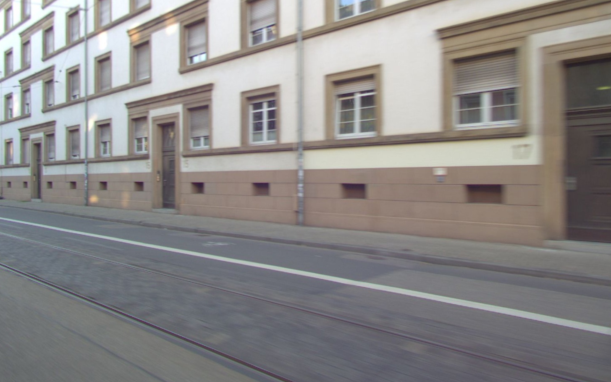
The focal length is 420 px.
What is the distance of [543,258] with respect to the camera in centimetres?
783

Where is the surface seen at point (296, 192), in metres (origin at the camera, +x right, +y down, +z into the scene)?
(-0.30, 0.05, 12.66)

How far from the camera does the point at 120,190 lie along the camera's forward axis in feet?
62.4

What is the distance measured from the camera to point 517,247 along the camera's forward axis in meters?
8.86

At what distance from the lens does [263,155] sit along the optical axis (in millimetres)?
13424

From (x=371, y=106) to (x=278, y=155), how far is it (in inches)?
130

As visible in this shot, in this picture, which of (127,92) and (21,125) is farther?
(21,125)

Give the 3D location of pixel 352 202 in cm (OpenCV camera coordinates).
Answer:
(127, 30, 1145)

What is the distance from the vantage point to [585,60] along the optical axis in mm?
8429

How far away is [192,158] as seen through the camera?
1571cm

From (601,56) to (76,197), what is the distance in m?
22.8

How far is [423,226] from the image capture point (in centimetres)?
1024

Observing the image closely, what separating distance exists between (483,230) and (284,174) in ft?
19.1

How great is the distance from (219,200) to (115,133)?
8.05 meters

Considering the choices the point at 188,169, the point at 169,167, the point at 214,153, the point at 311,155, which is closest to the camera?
the point at 311,155

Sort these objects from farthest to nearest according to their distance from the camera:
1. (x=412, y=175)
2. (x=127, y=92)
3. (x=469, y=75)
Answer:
(x=127, y=92) > (x=412, y=175) > (x=469, y=75)

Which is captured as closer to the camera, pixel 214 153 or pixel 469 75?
pixel 469 75

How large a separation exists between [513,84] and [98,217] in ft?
50.4

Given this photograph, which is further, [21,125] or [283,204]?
[21,125]

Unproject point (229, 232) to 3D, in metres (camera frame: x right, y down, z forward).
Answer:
(-2.15, 1.13, 11.78)

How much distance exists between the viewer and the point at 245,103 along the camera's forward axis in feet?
45.7

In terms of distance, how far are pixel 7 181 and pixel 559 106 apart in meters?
33.6

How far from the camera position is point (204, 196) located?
50.2ft
